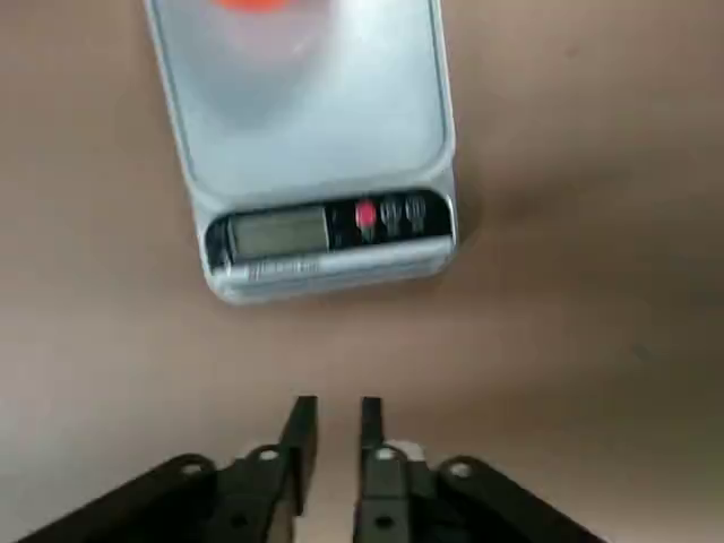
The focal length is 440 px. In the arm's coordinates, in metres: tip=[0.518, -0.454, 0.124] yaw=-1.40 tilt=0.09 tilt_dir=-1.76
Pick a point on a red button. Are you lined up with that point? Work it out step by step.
Red button: pixel (365, 215)
Going straight down, the gripper lands at: (337, 324)
Gap right in the picture ≈ 0.018 m
Gap up in the picture ≈ 0.070 m
Picture right, in the arm's axes = (cos(yaw), sin(yaw)) = (cos(-1.40), sin(-1.40)) = (0.170, -0.985)
Picture up, in the arm's axes = (-sin(yaw), cos(yaw)) = (0.985, 0.170)
Move = gap right × picture right + gap up × picture up = 0.018 × (0.170, -0.985) + 0.070 × (0.985, 0.170) = (0.072, -0.006) m
New position = tip + move = (0.518, -0.454) + (0.072, -0.006) = (0.590, -0.460) m
Length of the move = √(0.072² + (-0.006)²) = 0.072 m
Lined up (within 0.02 m)? 0.072 ≥ 0.02, so no
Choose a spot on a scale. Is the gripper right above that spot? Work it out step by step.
Scale: pixel (310, 108)
Going straight down, the gripper lands at: (337, 324)
Gap right in the picture ≈ -0.012 m
Gap up in the picture ≈ 0.126 m
Picture right, in the arm's axes = (cos(yaw), sin(yaw)) = (cos(-1.40), sin(-1.40)) = (0.170, -0.985)
Picture up, in the arm's axes = (-sin(yaw), cos(yaw)) = (0.985, 0.170)
Move = gap right × picture right + gap up × picture up = -0.012 × (0.170, -0.985) + 0.126 × (0.985, 0.170) = (0.122, 0.033) m
New position = tip + move = (0.518, -0.454) + (0.122, 0.033) = (0.640, -0.421) m
Length of the move = √(0.122² + 0.033²) = 0.126 m
Lined up (within 0.02 m)? 0.126 ≥ 0.02, so no
